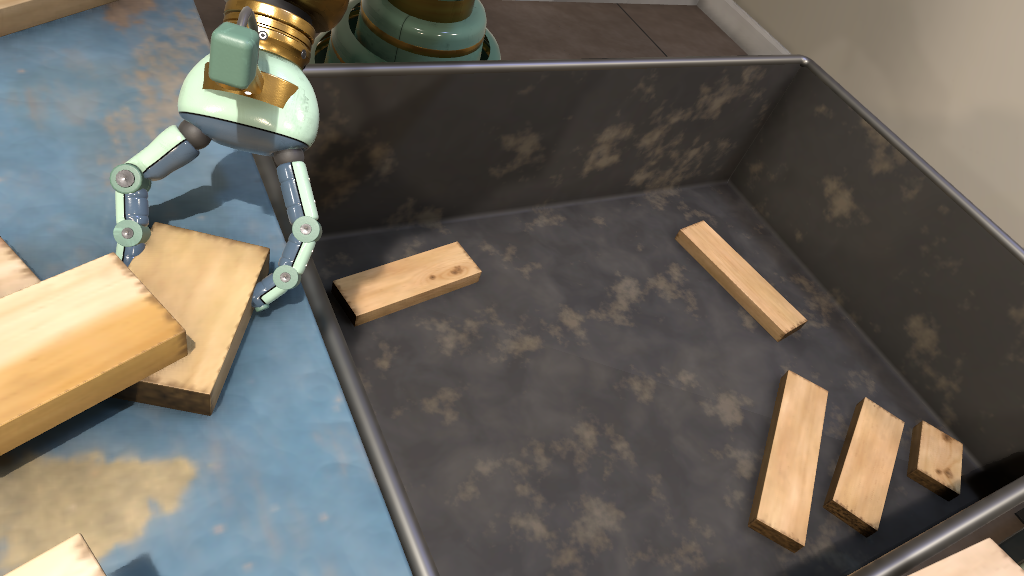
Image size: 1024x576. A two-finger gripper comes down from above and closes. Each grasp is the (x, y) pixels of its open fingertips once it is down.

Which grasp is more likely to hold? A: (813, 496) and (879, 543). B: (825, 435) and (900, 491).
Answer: B

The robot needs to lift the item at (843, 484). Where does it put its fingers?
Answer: [[831, 443], [893, 485]]

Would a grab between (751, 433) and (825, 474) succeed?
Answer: Yes

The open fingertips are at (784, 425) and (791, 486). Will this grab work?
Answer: No

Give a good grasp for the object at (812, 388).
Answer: [[755, 437], [819, 472]]

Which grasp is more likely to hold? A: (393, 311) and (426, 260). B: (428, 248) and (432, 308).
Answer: B

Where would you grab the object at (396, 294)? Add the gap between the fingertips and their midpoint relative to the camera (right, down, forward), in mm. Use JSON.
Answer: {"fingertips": [[403, 254], [415, 317]], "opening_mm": 80, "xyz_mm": [-99, -3, 691]}

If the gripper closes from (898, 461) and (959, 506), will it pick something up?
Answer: Yes

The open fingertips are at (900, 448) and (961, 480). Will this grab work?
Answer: Yes

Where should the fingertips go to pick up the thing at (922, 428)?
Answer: [[899, 443], [963, 482]]

